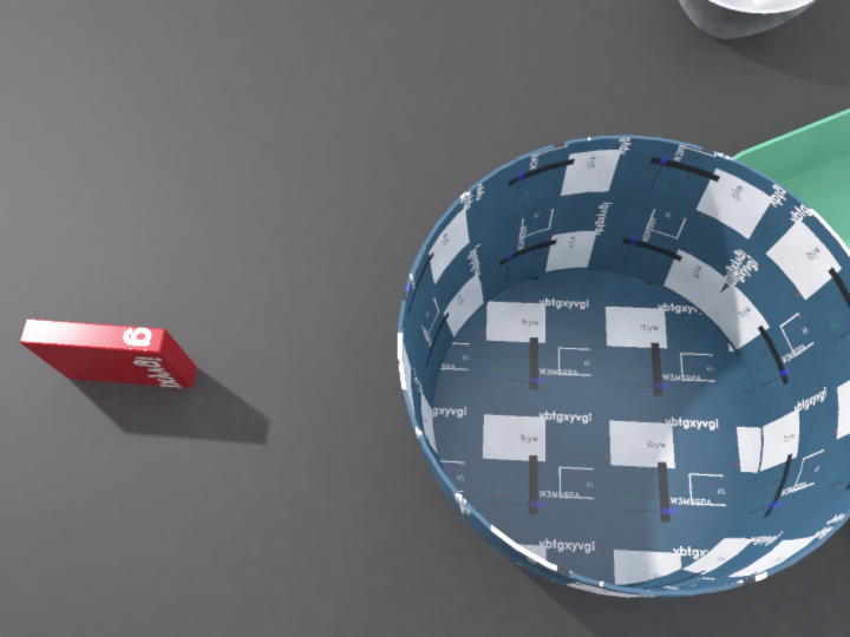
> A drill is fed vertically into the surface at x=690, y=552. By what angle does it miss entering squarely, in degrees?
0°.
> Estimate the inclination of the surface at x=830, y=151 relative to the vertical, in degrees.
0°.
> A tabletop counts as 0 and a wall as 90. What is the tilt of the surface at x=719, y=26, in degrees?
60°.
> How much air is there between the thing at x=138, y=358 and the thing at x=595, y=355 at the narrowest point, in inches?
5 inches.
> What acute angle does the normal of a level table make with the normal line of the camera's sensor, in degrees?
23°.
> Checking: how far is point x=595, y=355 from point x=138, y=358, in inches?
10 inches.
